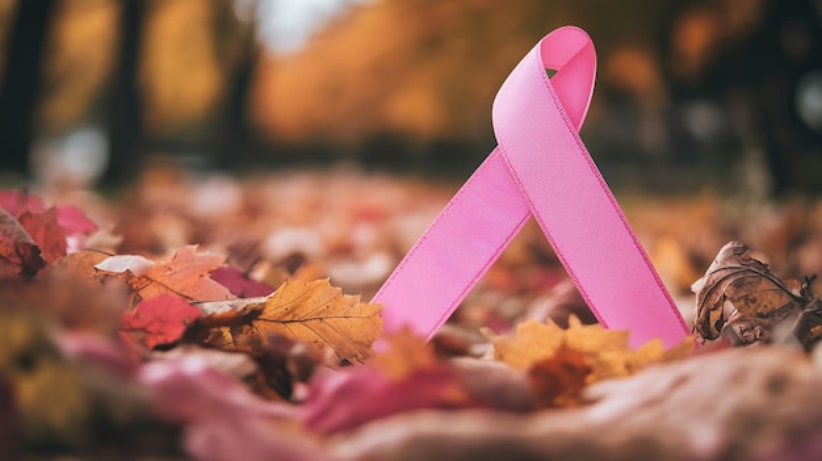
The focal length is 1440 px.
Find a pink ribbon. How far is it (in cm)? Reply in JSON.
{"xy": [544, 195], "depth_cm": 56.6}
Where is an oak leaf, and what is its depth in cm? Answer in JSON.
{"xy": [306, 319], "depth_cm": 54.1}
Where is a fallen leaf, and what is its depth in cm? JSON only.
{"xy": [584, 343], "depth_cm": 51.0}
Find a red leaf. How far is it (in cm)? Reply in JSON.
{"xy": [159, 319], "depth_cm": 50.8}
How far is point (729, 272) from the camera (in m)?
0.55
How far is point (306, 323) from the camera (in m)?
0.54
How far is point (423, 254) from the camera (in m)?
0.58
